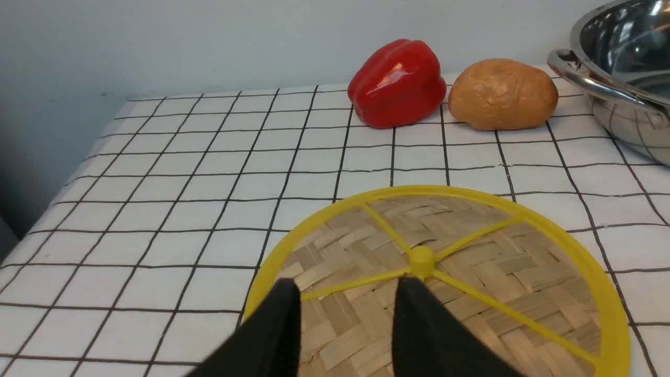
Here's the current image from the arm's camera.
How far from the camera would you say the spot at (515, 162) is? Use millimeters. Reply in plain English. The camera sees the spot at (515, 162) at a depth of 405 mm.
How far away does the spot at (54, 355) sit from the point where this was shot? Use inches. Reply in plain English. In this image, the depth of the spot at (54, 355) is roughly 11.6 in.
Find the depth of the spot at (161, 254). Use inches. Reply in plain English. The distance from the camera to the spot at (161, 254) is 14.1 in.
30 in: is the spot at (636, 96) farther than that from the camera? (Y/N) N
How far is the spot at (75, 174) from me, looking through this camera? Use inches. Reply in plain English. Along the camera's viewing axis, the spot at (75, 174) is 18.1 in out.
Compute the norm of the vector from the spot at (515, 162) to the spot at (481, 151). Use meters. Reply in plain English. From the spot at (515, 162) to the spot at (481, 151) it is 0.031 m.
